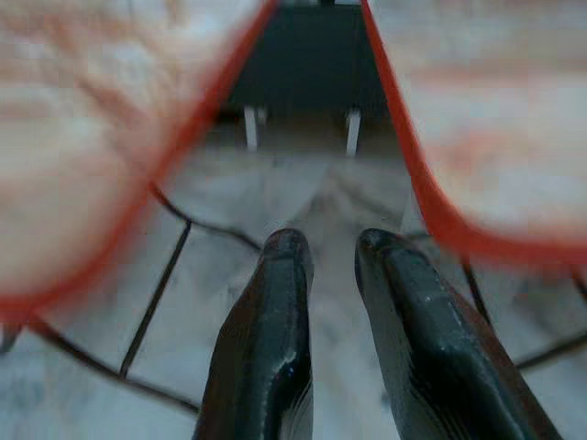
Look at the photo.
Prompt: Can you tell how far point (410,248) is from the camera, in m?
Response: 0.080

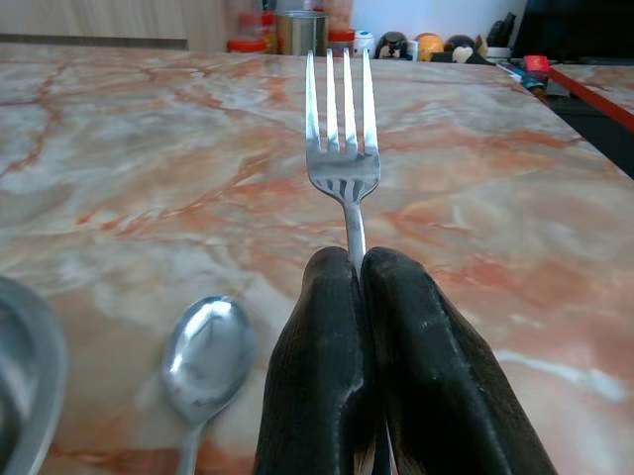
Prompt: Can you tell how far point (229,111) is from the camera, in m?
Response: 0.440

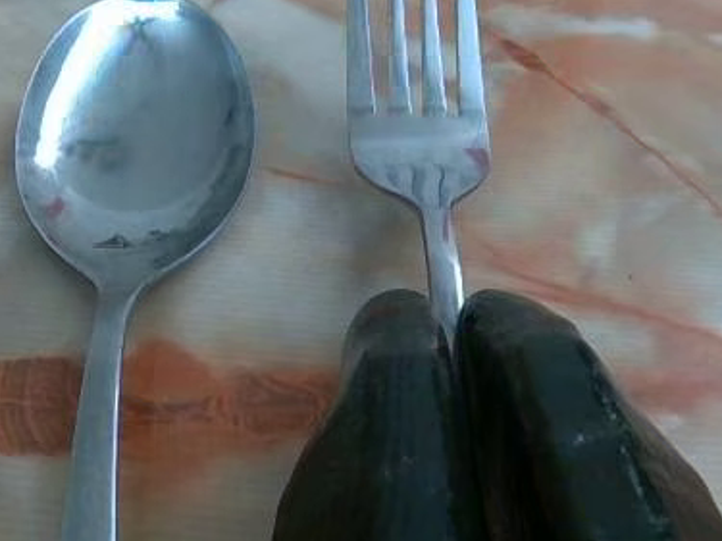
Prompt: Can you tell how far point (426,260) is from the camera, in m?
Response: 0.117

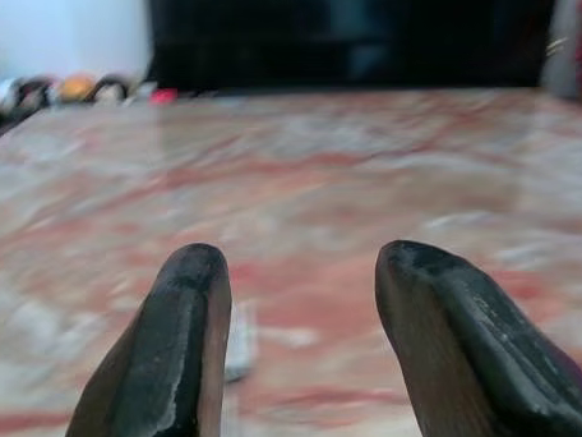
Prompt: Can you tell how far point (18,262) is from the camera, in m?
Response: 0.357

